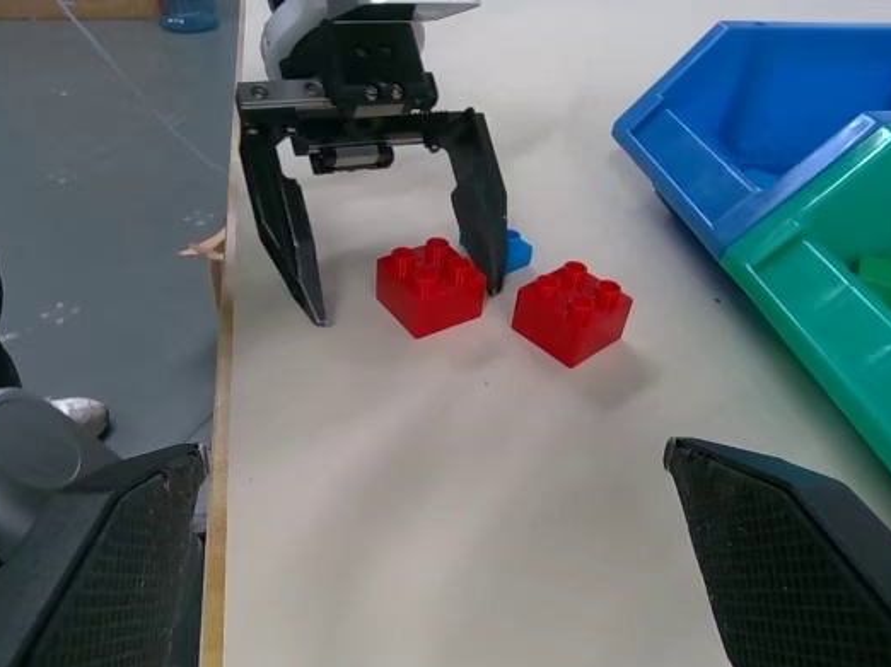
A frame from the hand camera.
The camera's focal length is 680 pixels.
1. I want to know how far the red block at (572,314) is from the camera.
9.3 in.
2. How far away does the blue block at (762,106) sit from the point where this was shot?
12.5 in.
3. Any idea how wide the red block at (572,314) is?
1.5 in.
